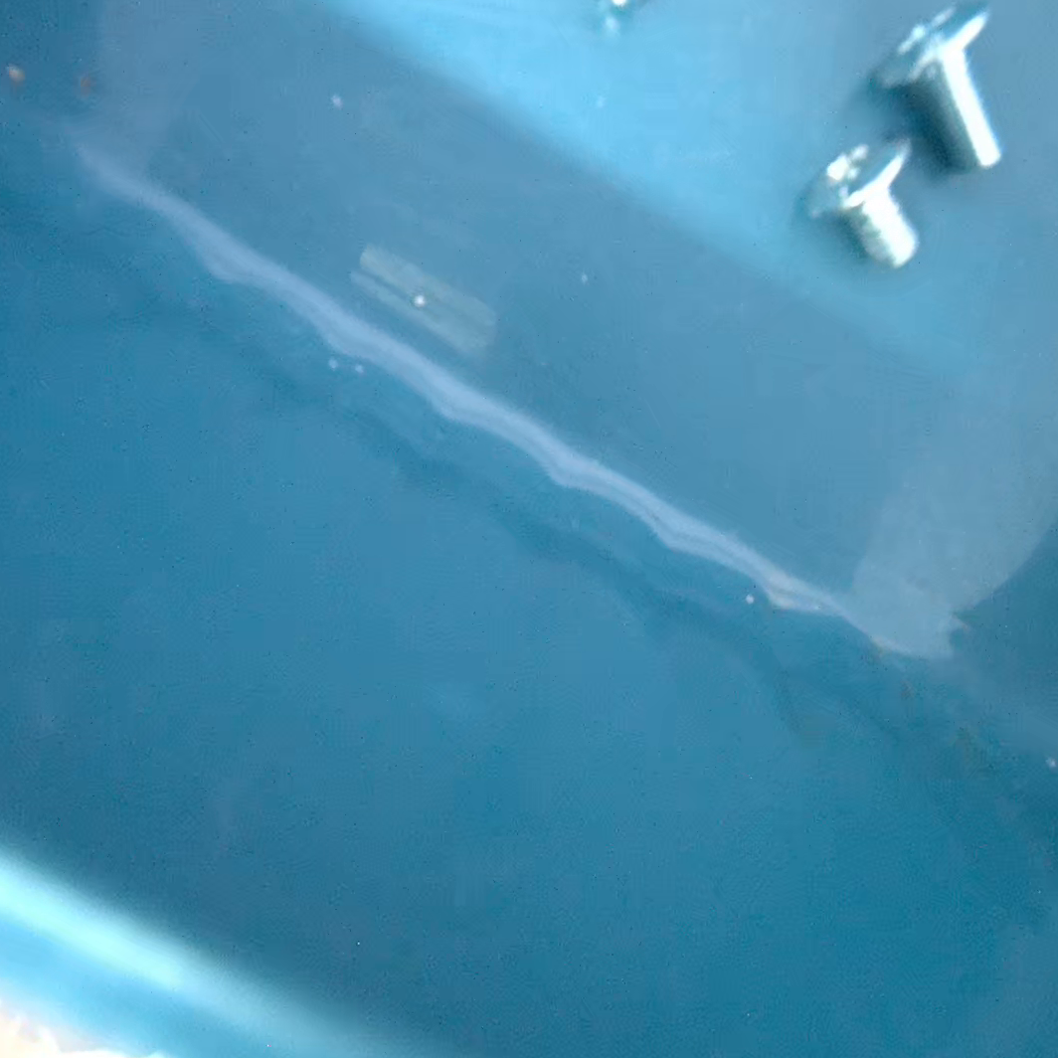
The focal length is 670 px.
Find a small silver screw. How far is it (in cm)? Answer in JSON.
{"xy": [851, 192], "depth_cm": 7.9}
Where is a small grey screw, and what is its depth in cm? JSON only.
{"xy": [924, 68], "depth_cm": 7.7}
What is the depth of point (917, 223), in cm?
8.1
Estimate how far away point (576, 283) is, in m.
0.08
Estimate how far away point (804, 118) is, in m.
0.08
